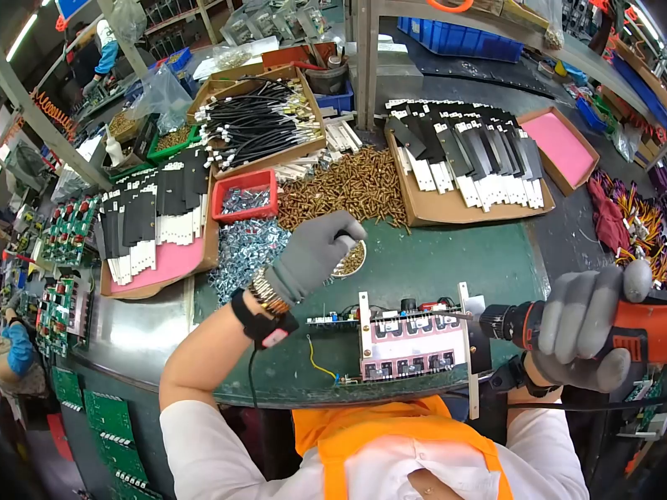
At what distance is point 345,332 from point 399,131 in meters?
0.47

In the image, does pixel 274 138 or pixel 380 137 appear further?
pixel 380 137

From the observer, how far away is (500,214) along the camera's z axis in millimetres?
512

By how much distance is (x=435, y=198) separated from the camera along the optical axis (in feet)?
1.73

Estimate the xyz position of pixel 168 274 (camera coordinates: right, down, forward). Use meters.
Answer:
(-0.381, 0.060, 0.502)

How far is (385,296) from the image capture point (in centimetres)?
48.0

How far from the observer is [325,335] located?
18.18 inches

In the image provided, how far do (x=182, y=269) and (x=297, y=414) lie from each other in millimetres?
430

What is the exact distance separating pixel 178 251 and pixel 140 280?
5.97 inches

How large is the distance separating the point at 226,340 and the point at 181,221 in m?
0.38

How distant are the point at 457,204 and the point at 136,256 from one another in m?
0.80

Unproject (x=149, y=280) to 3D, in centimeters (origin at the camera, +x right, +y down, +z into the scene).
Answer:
(-44.9, 7.9, 50.6)

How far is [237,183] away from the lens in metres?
0.55

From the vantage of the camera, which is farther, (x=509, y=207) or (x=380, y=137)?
(x=380, y=137)

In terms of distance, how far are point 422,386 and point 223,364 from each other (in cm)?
34.7

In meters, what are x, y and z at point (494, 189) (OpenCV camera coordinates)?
(0.390, -0.142, 0.520)

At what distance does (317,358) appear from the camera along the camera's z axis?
444mm

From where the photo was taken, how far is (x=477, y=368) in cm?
30.5

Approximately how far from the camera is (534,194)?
506 mm

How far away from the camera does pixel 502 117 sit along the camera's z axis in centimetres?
55.3
